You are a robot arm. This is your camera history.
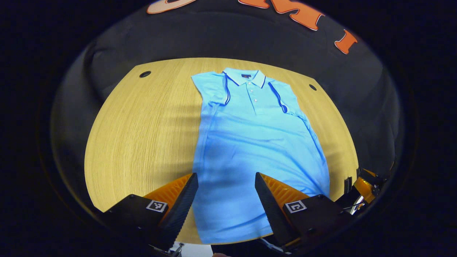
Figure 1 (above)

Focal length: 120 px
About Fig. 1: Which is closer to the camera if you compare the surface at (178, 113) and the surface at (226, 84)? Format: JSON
{"answer": "surface at (178, 113)"}
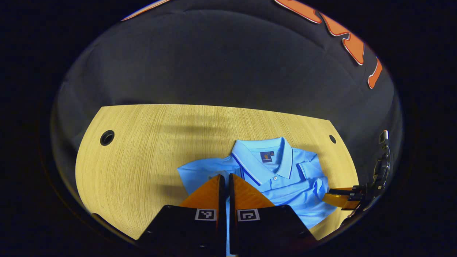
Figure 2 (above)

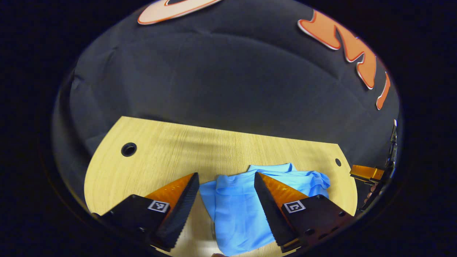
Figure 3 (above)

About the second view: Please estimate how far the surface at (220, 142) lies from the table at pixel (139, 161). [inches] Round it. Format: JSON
{"answer_in": 8}
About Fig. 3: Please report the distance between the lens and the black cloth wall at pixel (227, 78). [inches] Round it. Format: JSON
{"answer_in": 10}
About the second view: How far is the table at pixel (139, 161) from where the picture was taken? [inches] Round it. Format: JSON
{"answer_in": 7}
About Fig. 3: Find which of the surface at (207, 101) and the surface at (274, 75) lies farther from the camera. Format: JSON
{"answer": "surface at (207, 101)"}
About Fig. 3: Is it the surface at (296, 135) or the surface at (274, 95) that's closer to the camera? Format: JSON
{"answer": "surface at (274, 95)"}
